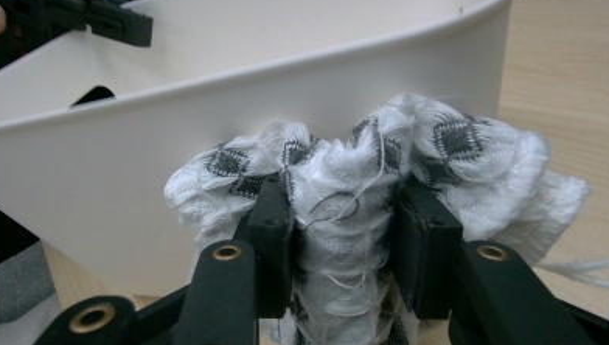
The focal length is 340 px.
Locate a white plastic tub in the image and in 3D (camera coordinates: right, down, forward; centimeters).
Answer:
(135, 168), at (-6.4, -0.1, 12.8)

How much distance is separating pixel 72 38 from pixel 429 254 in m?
0.297

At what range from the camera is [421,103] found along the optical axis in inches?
3.42

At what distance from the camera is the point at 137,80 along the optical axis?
0.296 m

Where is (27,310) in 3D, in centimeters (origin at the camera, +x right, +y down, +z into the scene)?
(-87.2, 43.3, 106.2)

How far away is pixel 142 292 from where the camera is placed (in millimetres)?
224

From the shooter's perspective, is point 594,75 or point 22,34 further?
point 594,75

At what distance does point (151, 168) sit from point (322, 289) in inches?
3.16

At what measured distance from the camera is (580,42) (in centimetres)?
31.9

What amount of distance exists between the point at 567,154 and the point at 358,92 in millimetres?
216

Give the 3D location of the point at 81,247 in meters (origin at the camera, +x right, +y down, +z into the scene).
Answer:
(-0.127, 0.043, 0.193)

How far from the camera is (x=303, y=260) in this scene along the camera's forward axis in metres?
0.084

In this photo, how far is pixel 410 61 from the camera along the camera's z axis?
8.3 cm

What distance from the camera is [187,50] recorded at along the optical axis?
282 mm

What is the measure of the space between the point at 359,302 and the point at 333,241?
0.018m

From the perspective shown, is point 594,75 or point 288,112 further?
point 594,75

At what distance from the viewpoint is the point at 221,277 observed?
2.43 inches

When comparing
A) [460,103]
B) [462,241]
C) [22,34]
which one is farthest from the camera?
[22,34]
